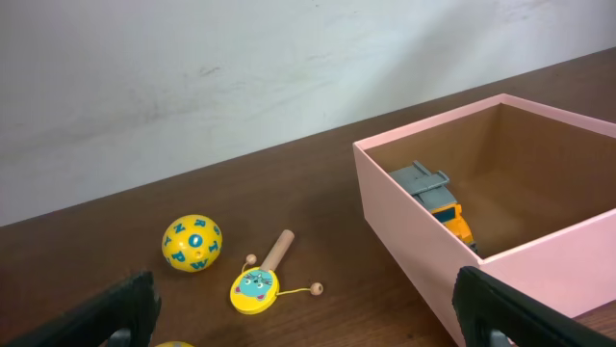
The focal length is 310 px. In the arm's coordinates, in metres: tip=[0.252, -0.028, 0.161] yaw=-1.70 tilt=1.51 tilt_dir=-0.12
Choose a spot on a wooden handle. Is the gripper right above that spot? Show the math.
Wooden handle: pixel (279, 250)
Where the gripper would land: below the image
Gap right in the image ~ -0.067 m
Gap up in the image ~ 0.194 m
Image right, in the arm's axes = (cos(yaw), sin(yaw)) = (cos(-1.70), sin(-1.70)) = (-0.129, -0.992)
Image up, in the arm's axes = (-sin(yaw), cos(yaw)) = (0.992, -0.129)
Move = gap right * image right + gap up * image up = -0.067 * (-0.129, -0.992) + 0.194 * (0.992, -0.129) = (0.201, 0.041) m
Goal = tip + move = (0.252, -0.028) + (0.201, 0.041) = (0.453, 0.013) m
Distance to move = sqrt(0.201**2 + 0.041**2) = 0.205 m
Lined up (within 0.02 m)? 0.205 >= 0.02, so no
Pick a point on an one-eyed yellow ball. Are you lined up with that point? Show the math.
One-eyed yellow ball: pixel (193, 235)
Where the gripper would land: below the image
Gap right in the image ~ -0.150 m
Gap up in the image ~ 0.189 m
Image right, in the arm's axes = (cos(yaw), sin(yaw)) = (cos(-1.70), sin(-1.70)) = (-0.129, -0.992)
Image up, in the arm's axes = (-sin(yaw), cos(yaw)) = (0.992, -0.129)
Move = gap right * image right + gap up * image up = -0.150 * (-0.129, -0.992) + 0.189 * (0.992, -0.129) = (0.207, 0.124) m
Goal = tip + move = (0.252, -0.028) + (0.207, 0.124) = (0.459, 0.096) m
Distance to move = sqrt(0.207**2 + 0.124**2) = 0.241 m
Lined up (within 0.02 m)? 0.241 >= 0.02, so no
